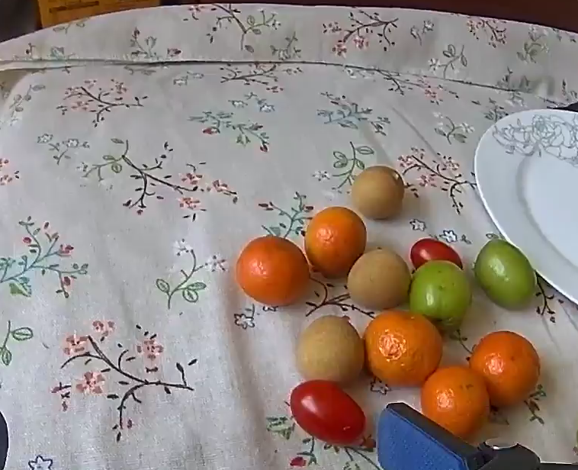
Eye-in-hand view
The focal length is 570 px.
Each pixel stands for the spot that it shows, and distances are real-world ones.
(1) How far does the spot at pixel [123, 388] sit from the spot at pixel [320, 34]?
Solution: 308 millimetres.
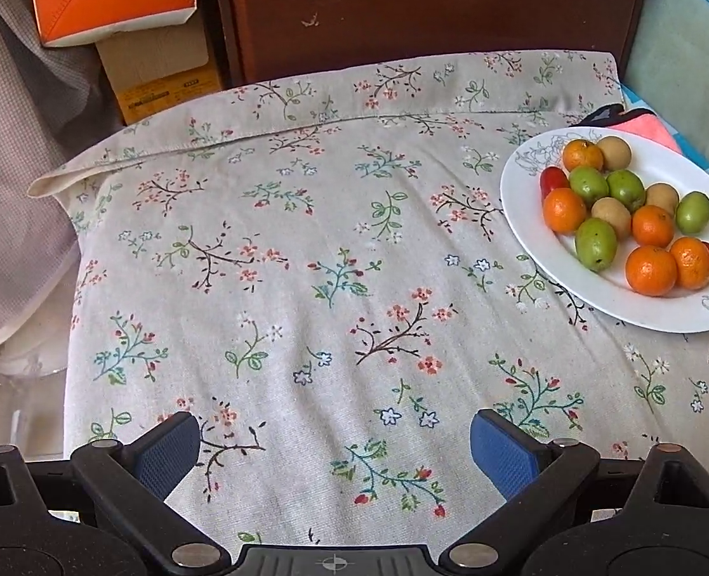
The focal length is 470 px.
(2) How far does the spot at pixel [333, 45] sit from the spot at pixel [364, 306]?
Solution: 258 millimetres.
